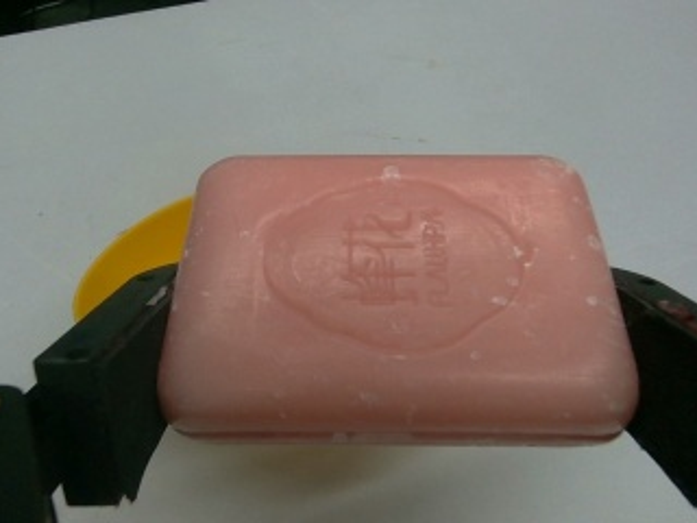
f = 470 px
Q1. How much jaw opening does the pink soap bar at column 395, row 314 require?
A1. 1.9 inches.

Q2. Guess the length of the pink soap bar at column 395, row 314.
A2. 2.9 inches.

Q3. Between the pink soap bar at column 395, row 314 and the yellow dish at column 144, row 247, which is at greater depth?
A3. The yellow dish.

